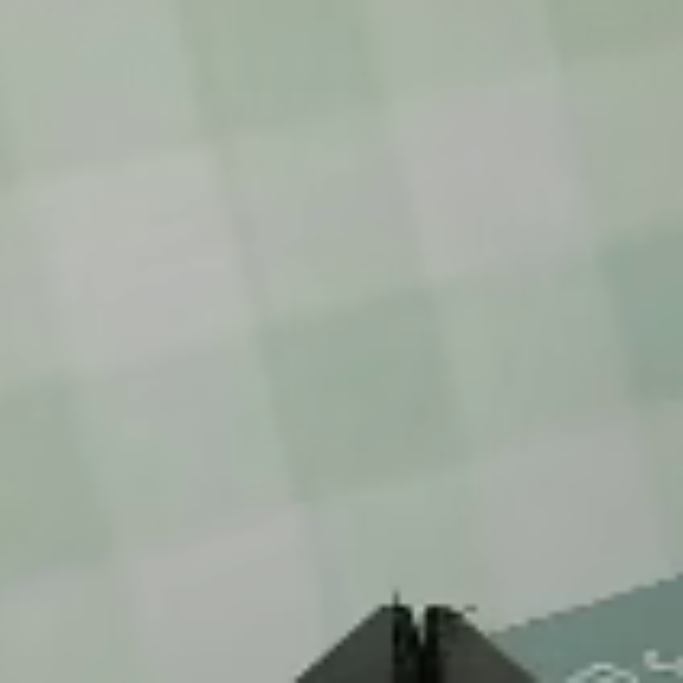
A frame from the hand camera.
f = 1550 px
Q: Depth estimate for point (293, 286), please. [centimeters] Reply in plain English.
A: The camera's distance to point (293, 286) comes out to 32.7 centimeters.
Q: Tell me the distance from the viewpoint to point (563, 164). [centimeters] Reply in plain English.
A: Relative to the camera, point (563, 164) sits at a depth of 33.6 centimeters.
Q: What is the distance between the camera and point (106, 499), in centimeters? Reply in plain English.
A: The image puts point (106, 499) at a depth of 32.2 centimeters.
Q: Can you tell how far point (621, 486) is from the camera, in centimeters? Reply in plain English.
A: In this image, the depth of point (621, 486) is roughly 34.2 centimeters.
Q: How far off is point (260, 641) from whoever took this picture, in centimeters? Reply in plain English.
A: Point (260, 641) has a depth from the camera of 32.9 centimeters.
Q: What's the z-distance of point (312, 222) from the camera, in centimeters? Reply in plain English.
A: In camera coordinates, point (312, 222) has a depth of 32.7 centimeters.
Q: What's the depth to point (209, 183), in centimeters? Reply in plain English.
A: Point (209, 183) has a depth from the camera of 32.3 centimeters.
